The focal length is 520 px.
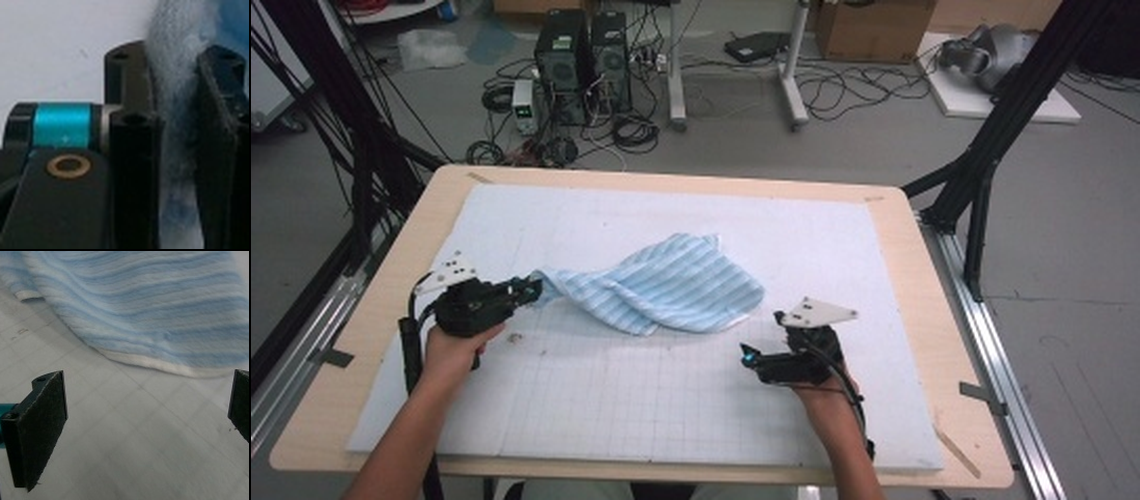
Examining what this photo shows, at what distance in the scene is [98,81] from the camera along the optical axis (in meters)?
0.222

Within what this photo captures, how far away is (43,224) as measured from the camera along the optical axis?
2.42 inches

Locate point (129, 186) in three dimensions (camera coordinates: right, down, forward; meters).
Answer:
(0.001, 0.009, 0.083)

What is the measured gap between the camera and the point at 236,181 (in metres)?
0.081

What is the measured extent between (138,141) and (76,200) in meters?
0.019

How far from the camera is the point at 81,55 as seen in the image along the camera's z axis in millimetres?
232

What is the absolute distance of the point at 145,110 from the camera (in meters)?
0.084

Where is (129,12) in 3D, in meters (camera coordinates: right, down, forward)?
(0.003, -0.059, 0.265)

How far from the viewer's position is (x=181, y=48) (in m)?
0.112

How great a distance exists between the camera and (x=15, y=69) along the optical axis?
0.711ft

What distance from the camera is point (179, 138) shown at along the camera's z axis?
0.103 meters

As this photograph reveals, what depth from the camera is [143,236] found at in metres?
0.085

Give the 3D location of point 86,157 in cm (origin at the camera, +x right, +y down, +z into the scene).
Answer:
(-0.5, 0.4, 7.4)
